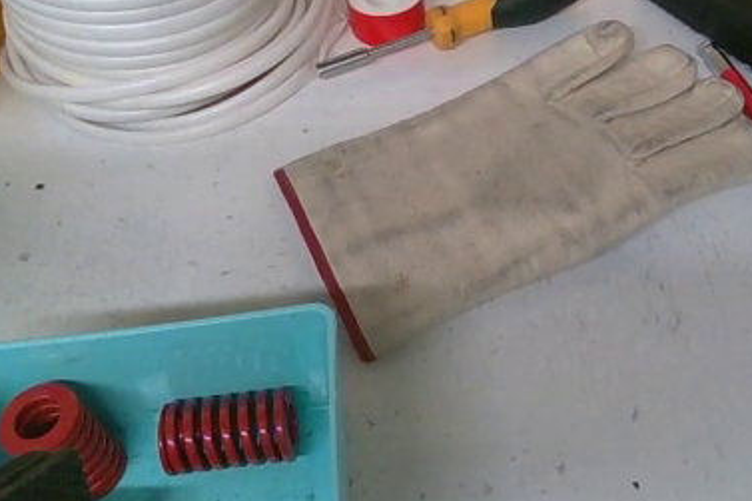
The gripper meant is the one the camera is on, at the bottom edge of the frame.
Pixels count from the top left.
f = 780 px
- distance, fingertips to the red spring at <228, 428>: 0.23 metres.
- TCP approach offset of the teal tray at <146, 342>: 0.17 metres.
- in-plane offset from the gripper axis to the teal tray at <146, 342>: Left 0.11 metres / down 0.10 metres.
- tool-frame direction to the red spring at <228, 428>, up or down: Down.
